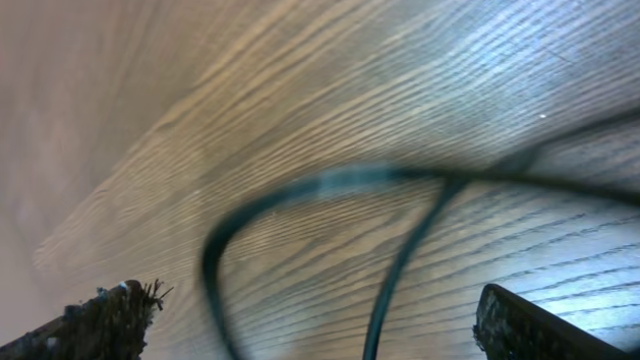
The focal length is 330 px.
### Say which is more distant from the camera: the surface at x=341, y=139 or the surface at x=258, y=290.
The surface at x=258, y=290

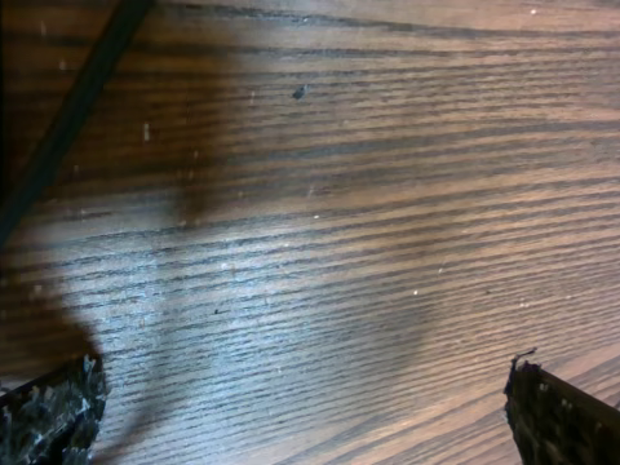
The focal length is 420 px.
### Say which is more distant from the camera: the surface at x=406, y=222 or the surface at x=341, y=53.
The surface at x=406, y=222

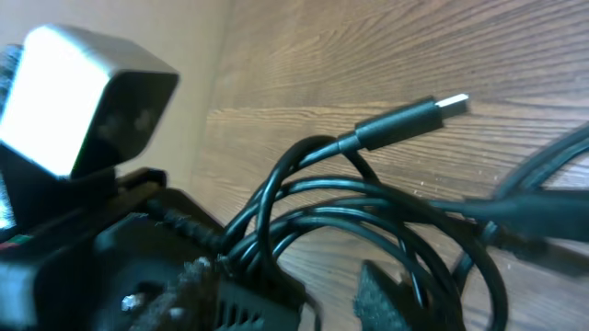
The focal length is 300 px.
### Say which is more distant from the camera: the surface at x=79, y=89 or the surface at x=278, y=50.
The surface at x=278, y=50

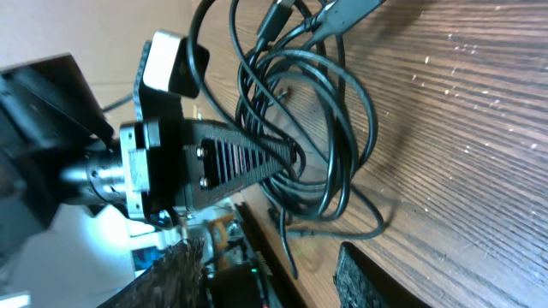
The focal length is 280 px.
### Say which is more distant from the camera: the surface at x=56, y=118 or the surface at x=439, y=288.
The surface at x=56, y=118

